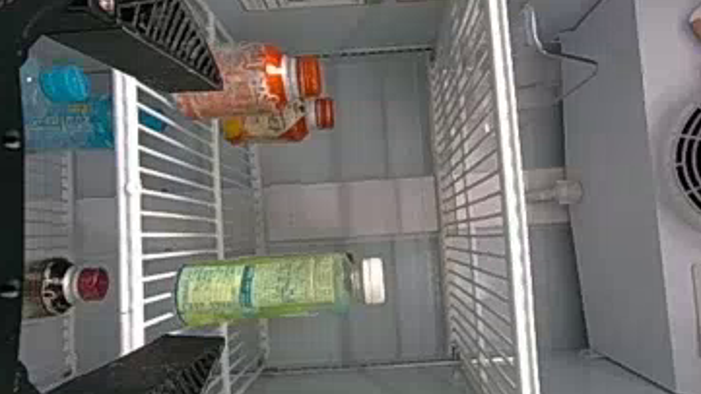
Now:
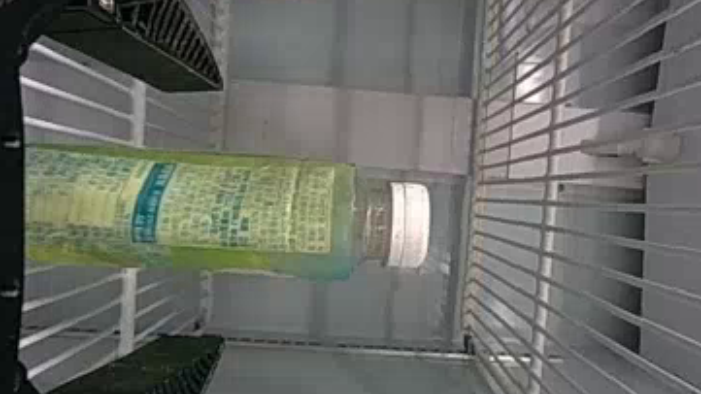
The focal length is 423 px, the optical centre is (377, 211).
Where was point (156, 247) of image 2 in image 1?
[252, 308]
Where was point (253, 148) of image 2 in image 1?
[285, 233]
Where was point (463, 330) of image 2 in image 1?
[451, 344]
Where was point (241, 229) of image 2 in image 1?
[291, 294]
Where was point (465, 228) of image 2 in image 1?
[442, 268]
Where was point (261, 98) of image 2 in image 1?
[286, 197]
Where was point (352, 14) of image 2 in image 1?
[342, 130]
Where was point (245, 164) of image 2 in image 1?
[288, 260]
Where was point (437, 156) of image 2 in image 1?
[415, 220]
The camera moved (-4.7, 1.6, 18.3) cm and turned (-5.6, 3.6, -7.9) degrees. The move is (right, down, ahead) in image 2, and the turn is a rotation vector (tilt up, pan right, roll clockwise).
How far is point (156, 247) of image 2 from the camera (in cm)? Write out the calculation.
In image 1: (252, 308)
Lens distortion: small
Corrected for the turn = (252, 308) rotated by (5.6, -3.6, 7.9) degrees = (215, 247)
Shift in x = 215 − 156 = 59 px
Pixels from centre = 215 − 377 = -162 px
Depth = (focal length × move right − pixels from centre × move ahead) / shift = (423 × (-4.7) − (-162) × 18.3) / 59 = (-1988.1 − (-2964.6)) / 59 = 976.5 / 59 = 16.6 cm
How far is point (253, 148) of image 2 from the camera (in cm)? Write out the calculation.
In image 1: (285, 233)
Lens distortion: small
Corrected for the turn = (285, 233) rotated by (5.6, -3.6, 7.9) degrees = (257, 177)
Shift in y = 177 − 148 = 29 px
Pixels from centre = 177 − 211 = -34 px
Depth = (focal length × move down − pixels from centre × move ahead) / shift = (423 × 1.6 − (-34) × 18.3) / 29 = (676.8 − (-622.2)) / 29 = 1299 / 29 = 44.8 cm
